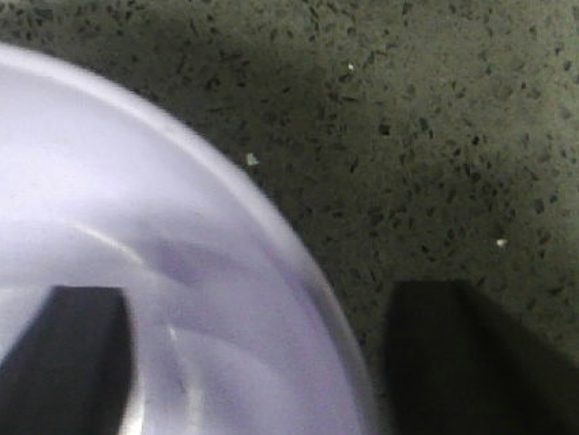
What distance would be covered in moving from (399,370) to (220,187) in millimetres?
39

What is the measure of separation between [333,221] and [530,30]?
0.207 ft

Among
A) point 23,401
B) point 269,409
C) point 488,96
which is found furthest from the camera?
point 488,96

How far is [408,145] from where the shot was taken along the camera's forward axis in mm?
155

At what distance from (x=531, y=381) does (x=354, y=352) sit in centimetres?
3.9

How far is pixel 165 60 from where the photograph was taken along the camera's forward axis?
0.149 meters

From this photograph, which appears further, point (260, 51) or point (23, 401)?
point (260, 51)

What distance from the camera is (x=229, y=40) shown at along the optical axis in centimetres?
15.0

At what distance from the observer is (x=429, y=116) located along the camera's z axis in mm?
155

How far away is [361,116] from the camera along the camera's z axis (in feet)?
0.506

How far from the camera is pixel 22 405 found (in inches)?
3.29

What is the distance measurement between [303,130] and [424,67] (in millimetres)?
31

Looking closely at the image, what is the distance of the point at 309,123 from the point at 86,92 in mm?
64

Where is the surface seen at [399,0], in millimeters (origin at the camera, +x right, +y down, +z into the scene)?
(25, -49, 152)

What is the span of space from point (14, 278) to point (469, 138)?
0.345ft

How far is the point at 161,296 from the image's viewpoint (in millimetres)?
143

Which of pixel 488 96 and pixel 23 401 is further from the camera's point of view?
pixel 488 96

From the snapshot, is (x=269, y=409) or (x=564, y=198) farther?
(x=564, y=198)

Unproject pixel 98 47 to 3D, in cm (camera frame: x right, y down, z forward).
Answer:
(-4.3, -3.8, 14.7)

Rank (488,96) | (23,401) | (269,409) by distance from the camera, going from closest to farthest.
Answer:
(23,401), (269,409), (488,96)

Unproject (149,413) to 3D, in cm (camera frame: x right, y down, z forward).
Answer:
(-3.0, 4.2, 15.1)

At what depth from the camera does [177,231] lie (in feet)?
0.426

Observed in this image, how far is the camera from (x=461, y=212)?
15.8 cm
